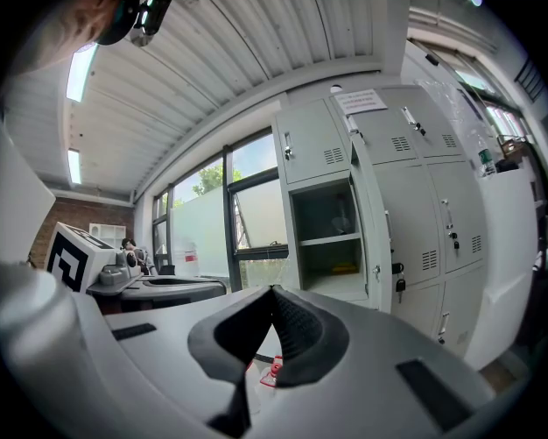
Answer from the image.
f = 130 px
**Which is at a greater distance from the camera, the spot at pixel (298, 232) or the spot at pixel (263, 251)?**
spot at pixel (263, 251)

**Which is at a greater distance from the camera, the spot at pixel (175, 160) or the spot at pixel (251, 103)?**
spot at pixel (175, 160)

**camera to the spot at pixel (251, 137) distance pls
In meters, please. Number only.**
1.58

**Could you work out the distance between the spot at pixel (279, 226) and the spot at pixel (175, 160), in meters? Number only.**
1.98

**Not the pixel distance, the real one: how far is the spot at pixel (263, 251) from the spot at pixel (266, 205), in meters? Number only.**
0.53

**How far is the spot at pixel (251, 137) away from the spot at pixel (251, 103), in meters? Number only.**
0.43

